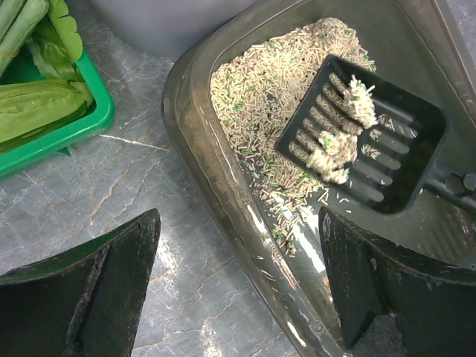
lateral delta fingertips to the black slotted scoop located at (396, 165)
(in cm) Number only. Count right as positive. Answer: 13
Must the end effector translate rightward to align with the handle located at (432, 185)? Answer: Yes
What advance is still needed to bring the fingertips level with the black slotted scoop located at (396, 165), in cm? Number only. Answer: 8
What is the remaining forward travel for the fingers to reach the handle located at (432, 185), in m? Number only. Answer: 0.06
